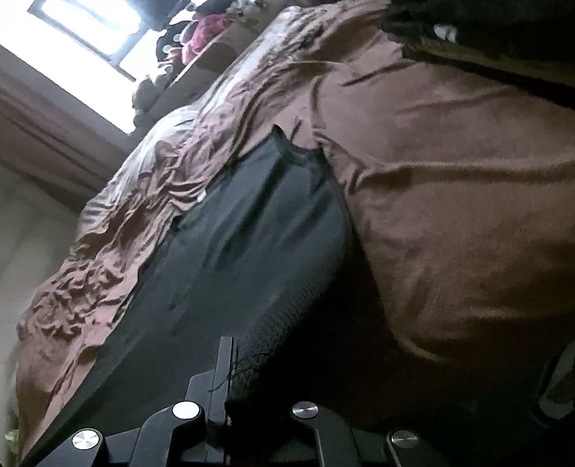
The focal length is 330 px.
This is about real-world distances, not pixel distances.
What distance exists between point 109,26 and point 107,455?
2.362 m

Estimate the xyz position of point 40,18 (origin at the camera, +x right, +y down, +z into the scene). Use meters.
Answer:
(-1.638, -1.632, 1.541)

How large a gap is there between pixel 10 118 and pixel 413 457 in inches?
84.42

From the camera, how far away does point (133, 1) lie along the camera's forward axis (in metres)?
1.557

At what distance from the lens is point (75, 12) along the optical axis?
1586mm

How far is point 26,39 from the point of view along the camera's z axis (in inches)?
55.65

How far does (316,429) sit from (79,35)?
8.429 feet

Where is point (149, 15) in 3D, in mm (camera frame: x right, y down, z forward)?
(-777, -1375, 1630)

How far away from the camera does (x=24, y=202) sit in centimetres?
153.6

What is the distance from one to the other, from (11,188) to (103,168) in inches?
24.90

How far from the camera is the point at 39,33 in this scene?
5.073ft

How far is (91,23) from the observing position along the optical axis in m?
1.663

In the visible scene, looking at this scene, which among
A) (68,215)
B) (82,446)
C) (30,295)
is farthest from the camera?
(68,215)

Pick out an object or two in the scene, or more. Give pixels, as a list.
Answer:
- blanket [458, 203]

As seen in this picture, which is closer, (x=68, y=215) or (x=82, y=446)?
(x=82, y=446)

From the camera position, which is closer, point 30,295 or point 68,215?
point 30,295

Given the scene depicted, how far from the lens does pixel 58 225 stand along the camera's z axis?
5.283 ft

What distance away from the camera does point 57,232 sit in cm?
157.1
